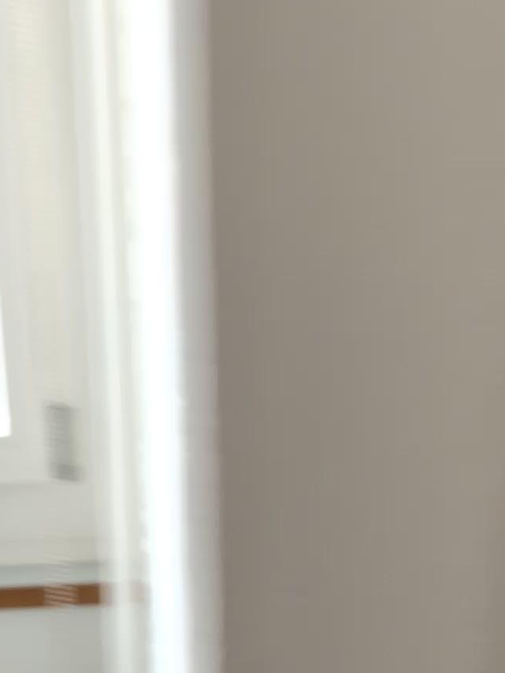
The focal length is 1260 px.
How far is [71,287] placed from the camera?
1.34 metres

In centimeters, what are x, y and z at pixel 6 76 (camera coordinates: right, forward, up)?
(-25, 130, 26)

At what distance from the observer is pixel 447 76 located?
0.78m

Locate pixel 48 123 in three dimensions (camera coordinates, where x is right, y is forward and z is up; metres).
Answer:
(-0.21, 1.31, 0.22)

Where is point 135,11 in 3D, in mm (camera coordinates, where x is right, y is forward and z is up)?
(-115, 1257, 317)

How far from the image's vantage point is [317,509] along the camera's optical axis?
2.81 ft

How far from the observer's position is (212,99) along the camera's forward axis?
77 centimetres

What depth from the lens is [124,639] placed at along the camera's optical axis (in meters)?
1.31

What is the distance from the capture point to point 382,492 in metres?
0.86

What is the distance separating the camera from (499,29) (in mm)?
779

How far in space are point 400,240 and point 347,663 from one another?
12.0 inches

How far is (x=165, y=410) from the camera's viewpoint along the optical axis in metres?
1.08

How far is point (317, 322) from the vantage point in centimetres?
82
